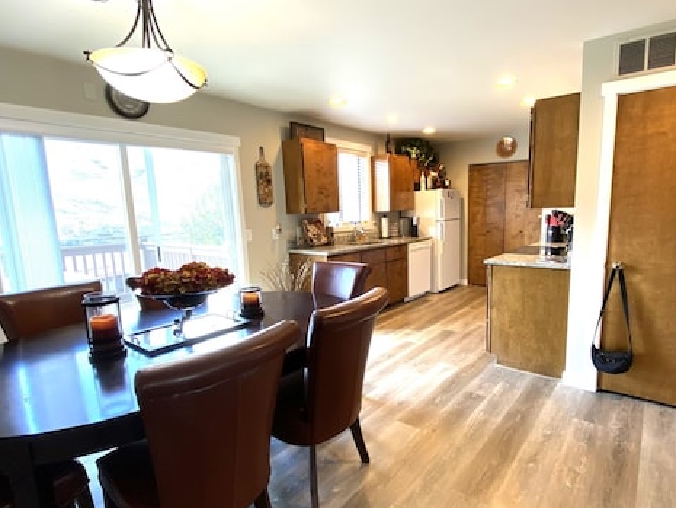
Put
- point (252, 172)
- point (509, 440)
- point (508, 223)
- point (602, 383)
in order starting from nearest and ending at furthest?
point (509, 440) → point (602, 383) → point (252, 172) → point (508, 223)

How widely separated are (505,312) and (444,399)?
0.91 m

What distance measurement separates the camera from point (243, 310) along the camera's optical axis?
2.07 meters

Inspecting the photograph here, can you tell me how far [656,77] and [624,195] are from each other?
0.69m

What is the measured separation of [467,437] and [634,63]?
8.08 ft

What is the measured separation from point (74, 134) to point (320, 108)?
220cm

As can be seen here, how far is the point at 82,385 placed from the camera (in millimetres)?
1368

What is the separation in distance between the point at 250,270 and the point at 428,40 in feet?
8.59

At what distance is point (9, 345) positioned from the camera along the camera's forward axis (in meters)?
1.83

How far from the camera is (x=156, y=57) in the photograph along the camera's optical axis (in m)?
1.69

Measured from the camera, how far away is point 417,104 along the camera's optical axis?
399cm

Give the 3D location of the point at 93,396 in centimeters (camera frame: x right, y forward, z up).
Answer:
(-76, 128, -45)

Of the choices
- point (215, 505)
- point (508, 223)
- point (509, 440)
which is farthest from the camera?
point (508, 223)

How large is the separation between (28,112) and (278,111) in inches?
84.8

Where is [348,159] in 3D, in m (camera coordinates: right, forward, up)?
(0.17, 5.28, 1.27)

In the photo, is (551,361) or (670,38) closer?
(670,38)

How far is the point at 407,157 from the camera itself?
566cm

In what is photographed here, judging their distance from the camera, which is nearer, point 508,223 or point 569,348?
point 569,348

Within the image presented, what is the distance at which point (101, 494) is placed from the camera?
6.44 feet

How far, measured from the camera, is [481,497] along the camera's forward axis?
1.70 meters

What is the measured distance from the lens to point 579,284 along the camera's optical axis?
2.54m

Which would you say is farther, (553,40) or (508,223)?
(508,223)

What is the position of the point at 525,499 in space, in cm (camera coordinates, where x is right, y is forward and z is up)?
(86, 165, -112)
